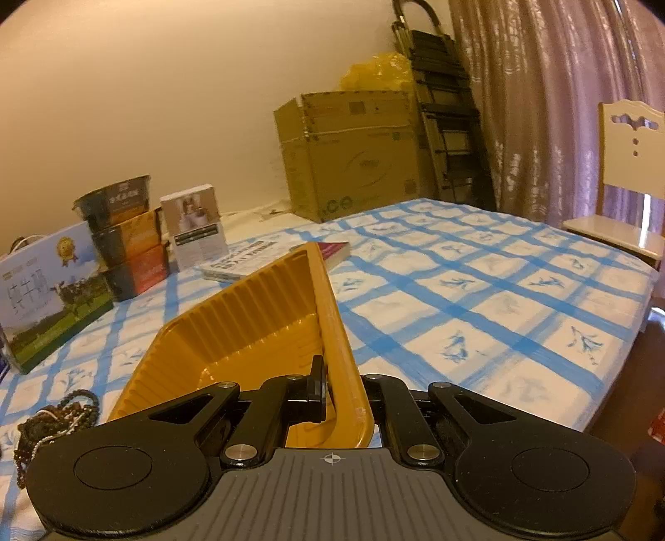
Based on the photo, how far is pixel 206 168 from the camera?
1.18m

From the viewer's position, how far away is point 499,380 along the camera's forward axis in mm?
251

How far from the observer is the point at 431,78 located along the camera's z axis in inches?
53.21

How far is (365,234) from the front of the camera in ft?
2.42

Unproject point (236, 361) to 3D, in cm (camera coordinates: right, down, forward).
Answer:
(-10.0, 7.7, 31.3)

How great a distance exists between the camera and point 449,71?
1.38m

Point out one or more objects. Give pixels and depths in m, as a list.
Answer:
- cardboard box (353, 154): 0.896 m
- small white box (195, 227): 0.687 m

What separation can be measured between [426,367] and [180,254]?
2.044 feet

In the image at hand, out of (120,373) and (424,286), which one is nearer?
(120,373)

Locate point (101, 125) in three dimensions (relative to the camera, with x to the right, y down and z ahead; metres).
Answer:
(-0.963, -0.682, 0.899)

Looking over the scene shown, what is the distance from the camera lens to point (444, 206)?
0.91 m

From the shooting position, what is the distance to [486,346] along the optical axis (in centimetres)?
30.1

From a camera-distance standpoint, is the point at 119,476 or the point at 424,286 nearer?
the point at 119,476

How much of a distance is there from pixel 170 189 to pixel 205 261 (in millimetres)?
653

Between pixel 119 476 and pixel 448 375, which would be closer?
pixel 119 476

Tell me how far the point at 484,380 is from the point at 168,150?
1336 millimetres

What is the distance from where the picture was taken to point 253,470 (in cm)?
4.9

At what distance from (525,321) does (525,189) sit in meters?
1.53
